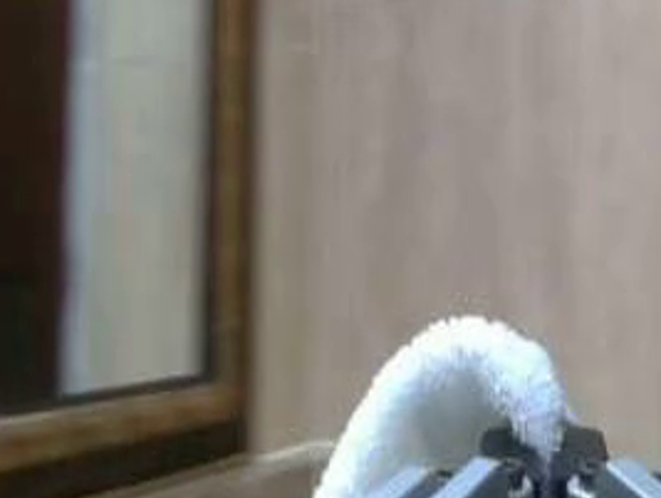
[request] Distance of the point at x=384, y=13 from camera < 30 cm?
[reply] No
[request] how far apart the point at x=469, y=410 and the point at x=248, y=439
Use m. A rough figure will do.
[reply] Approximately 0.47 m
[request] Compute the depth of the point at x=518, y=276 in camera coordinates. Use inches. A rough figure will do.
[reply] Approximately 24 in
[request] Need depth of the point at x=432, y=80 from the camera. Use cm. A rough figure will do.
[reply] Approximately 66 cm
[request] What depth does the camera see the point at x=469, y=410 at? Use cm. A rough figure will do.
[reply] Approximately 20 cm
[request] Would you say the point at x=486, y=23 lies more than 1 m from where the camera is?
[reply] No
